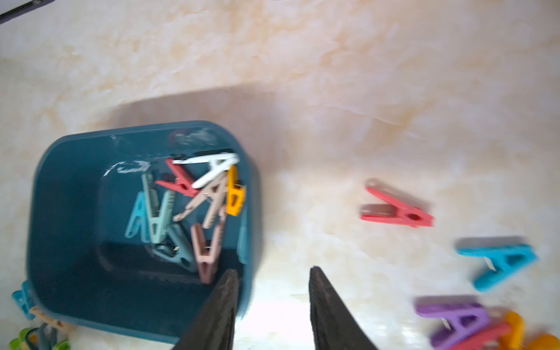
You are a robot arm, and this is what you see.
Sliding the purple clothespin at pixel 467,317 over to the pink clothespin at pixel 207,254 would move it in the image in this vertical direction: up.
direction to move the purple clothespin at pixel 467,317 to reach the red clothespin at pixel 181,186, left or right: left
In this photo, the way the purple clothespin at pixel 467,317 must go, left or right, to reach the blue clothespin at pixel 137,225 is left.
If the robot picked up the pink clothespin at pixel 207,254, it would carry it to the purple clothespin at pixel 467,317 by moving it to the right in the frame.
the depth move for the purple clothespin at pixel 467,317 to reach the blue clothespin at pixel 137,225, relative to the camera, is farther
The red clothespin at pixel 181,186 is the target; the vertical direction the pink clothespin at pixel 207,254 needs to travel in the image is up.
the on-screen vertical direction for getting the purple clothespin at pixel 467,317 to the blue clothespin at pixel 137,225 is up
